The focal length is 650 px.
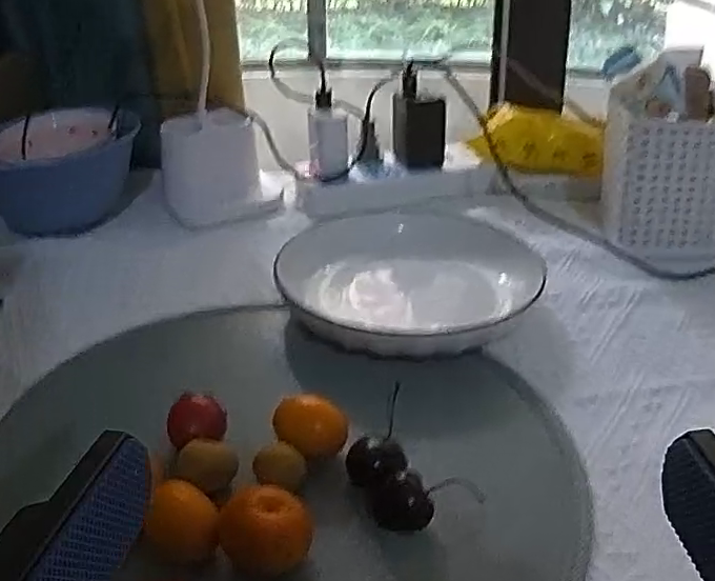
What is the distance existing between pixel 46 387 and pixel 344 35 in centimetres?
185.2

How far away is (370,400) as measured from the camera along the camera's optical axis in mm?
352

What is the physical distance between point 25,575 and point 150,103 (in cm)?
60.4

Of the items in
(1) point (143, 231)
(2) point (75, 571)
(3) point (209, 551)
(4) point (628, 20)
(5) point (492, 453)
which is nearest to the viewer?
(2) point (75, 571)

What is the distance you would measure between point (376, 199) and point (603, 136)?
0.219m

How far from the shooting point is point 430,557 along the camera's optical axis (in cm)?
26.2

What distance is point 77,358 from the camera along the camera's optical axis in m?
0.384

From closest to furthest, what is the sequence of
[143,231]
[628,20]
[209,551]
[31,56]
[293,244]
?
[209,551]
[293,244]
[143,231]
[31,56]
[628,20]

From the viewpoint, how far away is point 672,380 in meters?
0.351

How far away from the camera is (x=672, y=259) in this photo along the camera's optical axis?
468 mm

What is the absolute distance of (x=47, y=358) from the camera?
1.260 ft

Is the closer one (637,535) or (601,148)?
(637,535)

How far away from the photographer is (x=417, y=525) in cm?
26.6

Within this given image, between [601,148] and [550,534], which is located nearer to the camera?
[550,534]

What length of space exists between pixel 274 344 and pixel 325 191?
0.648 ft

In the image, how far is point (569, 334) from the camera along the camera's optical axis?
15.78 inches

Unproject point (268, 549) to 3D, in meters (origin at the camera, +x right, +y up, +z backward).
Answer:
(-0.036, -0.101, -0.238)

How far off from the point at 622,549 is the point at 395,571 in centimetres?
10.2

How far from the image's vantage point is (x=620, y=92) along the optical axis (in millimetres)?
445

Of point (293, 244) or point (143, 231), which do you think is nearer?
point (293, 244)

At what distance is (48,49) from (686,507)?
0.724m

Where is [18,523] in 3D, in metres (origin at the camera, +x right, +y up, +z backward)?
(-0.051, -0.035, -0.083)

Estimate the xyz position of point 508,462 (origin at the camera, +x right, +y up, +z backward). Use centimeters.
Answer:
(7.4, -8.6, -30.7)
